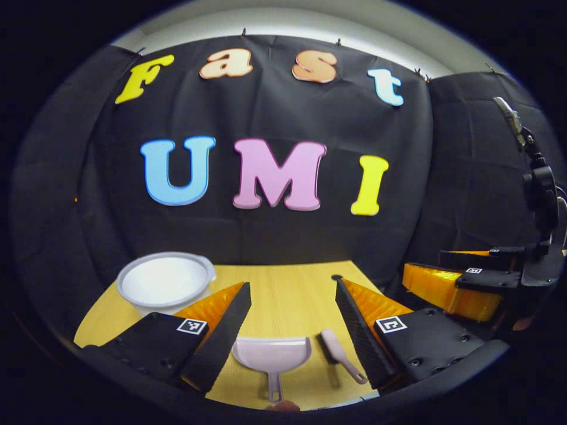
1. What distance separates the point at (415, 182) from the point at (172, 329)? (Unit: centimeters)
approx. 82.9 centimeters
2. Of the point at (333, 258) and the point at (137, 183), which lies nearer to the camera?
the point at (137, 183)
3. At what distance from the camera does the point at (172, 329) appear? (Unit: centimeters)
approx. 6.1 centimeters
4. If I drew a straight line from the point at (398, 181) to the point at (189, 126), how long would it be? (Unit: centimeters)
approx. 75.9 centimeters
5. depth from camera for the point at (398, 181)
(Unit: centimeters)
approx. 61.0 centimeters
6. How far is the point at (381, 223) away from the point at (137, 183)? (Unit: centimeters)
approx. 92.6 centimeters
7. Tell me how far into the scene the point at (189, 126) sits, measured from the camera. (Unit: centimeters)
approx. 47.6 centimeters
